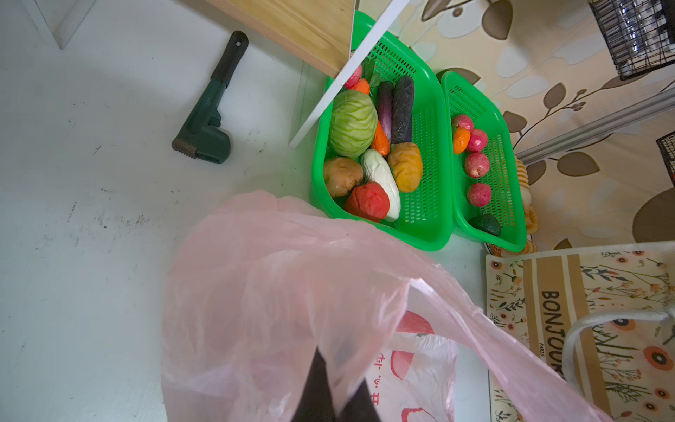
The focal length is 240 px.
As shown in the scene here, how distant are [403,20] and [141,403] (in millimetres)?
671

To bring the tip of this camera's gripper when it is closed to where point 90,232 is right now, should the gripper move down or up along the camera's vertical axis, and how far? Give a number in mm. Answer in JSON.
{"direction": "up", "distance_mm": 30}

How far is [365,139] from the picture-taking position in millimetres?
366

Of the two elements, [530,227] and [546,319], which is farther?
[530,227]

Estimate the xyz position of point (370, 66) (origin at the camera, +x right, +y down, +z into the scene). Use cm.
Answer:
(6.7, -26.7, 46.7)

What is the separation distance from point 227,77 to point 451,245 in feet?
1.767

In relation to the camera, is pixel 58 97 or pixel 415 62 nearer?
pixel 58 97

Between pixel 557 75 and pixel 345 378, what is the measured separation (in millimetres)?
780

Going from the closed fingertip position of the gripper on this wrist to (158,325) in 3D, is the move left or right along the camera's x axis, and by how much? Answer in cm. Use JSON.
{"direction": "left", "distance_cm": 19.2}

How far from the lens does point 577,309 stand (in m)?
0.425

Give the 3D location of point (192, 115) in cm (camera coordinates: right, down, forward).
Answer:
(-18.7, -11.5, 30.5)

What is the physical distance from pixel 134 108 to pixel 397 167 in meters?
0.387

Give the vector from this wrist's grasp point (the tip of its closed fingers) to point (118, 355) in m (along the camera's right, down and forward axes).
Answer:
(-0.216, 0.083, 0.139)

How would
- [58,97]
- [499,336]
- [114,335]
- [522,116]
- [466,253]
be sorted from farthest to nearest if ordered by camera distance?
[522,116] → [466,253] → [58,97] → [114,335] → [499,336]

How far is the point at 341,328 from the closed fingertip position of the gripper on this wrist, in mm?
10

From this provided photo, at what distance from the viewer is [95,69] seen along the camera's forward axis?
28.1 cm

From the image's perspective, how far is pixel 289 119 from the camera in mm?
404

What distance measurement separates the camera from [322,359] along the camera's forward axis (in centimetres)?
7.6

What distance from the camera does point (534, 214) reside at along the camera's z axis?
703 millimetres

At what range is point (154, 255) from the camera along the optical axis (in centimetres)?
26.6

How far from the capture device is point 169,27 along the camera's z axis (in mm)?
337

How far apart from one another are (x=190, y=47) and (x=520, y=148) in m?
0.937

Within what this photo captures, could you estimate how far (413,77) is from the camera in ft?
1.654

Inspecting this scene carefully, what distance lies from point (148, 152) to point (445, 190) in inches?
17.54

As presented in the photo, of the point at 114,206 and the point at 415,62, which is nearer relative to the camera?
the point at 114,206

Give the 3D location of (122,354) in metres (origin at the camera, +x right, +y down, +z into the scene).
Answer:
(-0.214, 0.134, 0.234)

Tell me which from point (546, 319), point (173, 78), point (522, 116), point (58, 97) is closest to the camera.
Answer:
point (58, 97)
